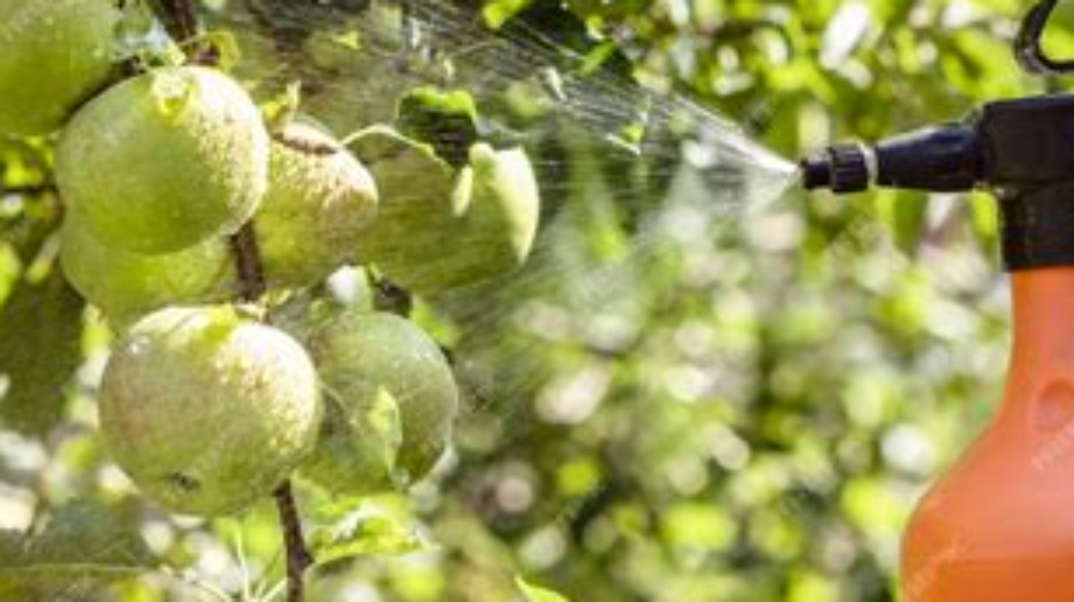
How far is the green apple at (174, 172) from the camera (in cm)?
112.0
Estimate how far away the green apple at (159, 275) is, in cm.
118.9
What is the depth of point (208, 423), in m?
1.119
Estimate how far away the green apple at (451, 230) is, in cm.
124.6
